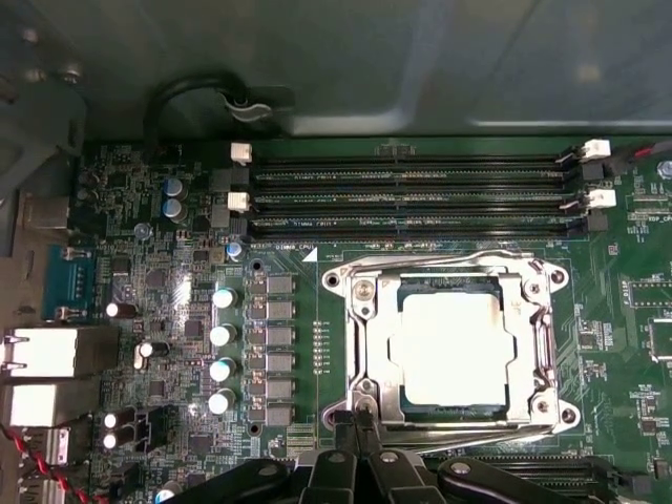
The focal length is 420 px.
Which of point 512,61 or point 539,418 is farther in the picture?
point 539,418

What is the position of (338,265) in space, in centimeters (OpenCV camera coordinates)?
(0.1, 0.3, 17.5)

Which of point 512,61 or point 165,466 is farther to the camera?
point 165,466

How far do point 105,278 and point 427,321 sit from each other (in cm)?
13.6

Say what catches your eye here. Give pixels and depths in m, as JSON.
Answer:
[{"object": "thin metal locking lever", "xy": [461, 258], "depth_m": 0.171}, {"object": "cpu cover", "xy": [370, 347], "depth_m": 0.164}]

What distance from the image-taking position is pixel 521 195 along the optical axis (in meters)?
0.177

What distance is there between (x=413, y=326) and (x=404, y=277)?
2.0 centimetres

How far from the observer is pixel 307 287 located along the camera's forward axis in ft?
0.570

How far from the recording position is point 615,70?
138 mm

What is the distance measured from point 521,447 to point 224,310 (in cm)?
13.1

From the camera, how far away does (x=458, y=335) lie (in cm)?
16.2

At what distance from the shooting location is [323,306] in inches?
6.79

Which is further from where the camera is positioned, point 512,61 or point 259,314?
point 259,314

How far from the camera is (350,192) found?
0.583ft

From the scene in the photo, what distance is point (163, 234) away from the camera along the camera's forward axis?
17.8 cm

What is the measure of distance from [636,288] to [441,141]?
0.337 feet

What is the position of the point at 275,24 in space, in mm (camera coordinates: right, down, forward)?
(-18, -68, 120)

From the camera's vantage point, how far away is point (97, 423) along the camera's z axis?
6.58 inches
